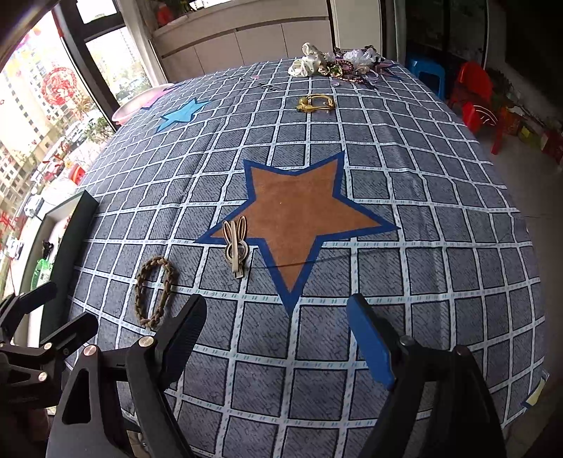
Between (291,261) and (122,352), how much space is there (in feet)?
0.405

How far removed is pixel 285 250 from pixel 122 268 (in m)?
0.171

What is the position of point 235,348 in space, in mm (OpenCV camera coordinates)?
(-27, 74, 133)

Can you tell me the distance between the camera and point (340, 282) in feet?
0.473

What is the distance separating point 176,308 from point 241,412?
94 mm

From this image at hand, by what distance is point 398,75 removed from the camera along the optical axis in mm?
325

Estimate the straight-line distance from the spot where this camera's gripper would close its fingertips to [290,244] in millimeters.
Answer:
50

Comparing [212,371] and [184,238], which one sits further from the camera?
[184,238]

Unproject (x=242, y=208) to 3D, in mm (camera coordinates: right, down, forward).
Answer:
(-30, -29, 192)

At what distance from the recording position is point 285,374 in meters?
0.120

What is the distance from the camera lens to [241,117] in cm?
27.9

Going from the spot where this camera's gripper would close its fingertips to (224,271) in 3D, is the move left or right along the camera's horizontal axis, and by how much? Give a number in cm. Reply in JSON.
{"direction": "left", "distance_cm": 4.1}

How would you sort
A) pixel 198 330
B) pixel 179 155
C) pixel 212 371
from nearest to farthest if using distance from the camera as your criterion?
pixel 198 330 → pixel 212 371 → pixel 179 155

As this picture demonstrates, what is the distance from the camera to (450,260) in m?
0.131

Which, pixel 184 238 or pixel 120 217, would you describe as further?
pixel 120 217

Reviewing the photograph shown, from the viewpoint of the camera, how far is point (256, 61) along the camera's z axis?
41.00 inches

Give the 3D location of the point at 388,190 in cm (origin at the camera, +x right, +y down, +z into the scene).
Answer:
(10.2, -4.5, 17.3)

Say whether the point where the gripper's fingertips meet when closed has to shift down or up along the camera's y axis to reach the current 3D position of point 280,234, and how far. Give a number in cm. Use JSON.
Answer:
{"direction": "up", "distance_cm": 4.1}

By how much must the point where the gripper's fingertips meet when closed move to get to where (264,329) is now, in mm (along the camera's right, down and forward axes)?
(-8, 23, 8)

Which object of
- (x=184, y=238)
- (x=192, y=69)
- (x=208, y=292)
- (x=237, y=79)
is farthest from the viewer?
(x=192, y=69)

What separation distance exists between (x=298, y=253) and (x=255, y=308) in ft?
0.165

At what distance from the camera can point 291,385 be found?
0.116 meters

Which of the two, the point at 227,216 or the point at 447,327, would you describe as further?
the point at 227,216

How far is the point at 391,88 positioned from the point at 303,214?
344 millimetres

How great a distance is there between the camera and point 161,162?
263mm

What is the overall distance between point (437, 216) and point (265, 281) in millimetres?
158

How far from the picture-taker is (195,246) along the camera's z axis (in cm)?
18.0
